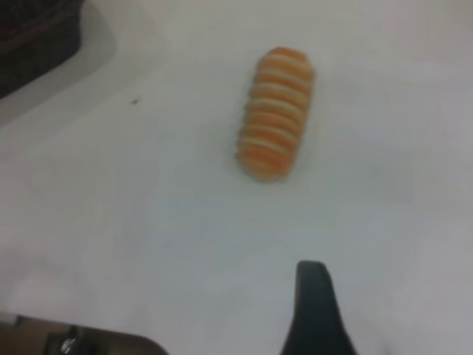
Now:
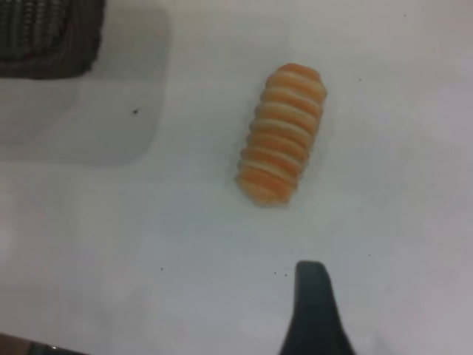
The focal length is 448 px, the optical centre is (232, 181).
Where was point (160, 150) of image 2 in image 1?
[160, 136]
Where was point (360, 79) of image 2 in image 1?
[345, 59]
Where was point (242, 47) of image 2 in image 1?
[232, 36]
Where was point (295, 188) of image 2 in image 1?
[291, 161]
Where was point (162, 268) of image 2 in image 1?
[169, 246]
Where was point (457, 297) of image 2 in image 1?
[449, 253]
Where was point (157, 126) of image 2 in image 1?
[155, 113]
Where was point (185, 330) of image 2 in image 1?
[195, 301]
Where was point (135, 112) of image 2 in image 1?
[134, 102]
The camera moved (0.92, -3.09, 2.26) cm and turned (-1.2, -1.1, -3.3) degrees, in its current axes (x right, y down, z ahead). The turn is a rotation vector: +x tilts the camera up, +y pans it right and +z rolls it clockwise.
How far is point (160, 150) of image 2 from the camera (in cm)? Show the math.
Match in image 1: (160, 136)
Lens distortion: small
With the camera's turn undone = (160, 136) rotated by (1.2, 1.1, 3.3) degrees = (172, 123)
Parallax in y = 123 − 150 = -27 px
Pixels from centre = 123 − 181 = -58 px
Depth = (focal length × move down − pixels from centre × move ahead) ÷ parallax = (448 × (-3.09) − (-58) × 2.26) ÷ (-27) = (-1384.32 − (-131.08)) ÷ (-27) = -1253.24 ÷ (-27) = 46.4 cm
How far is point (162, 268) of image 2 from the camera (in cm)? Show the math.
Match in image 1: (169, 246)
Lens distortion: small
With the camera's turn undone = (169, 246) rotated by (1.2, 1.1, 3.3) degrees = (175, 233)
Parallax in y = 233 − 268 = -35 px
Pixels from centre = 233 − 181 = 52 px
Depth = (focal length × move down − pixels from centre × move ahead) ÷ parallax = (448 × (-3.09) − 52 × 2.26) ÷ (-35) = (-1384.32 − 117.52) ÷ (-35) = -1501.84 ÷ (-35) = 42.9 cm
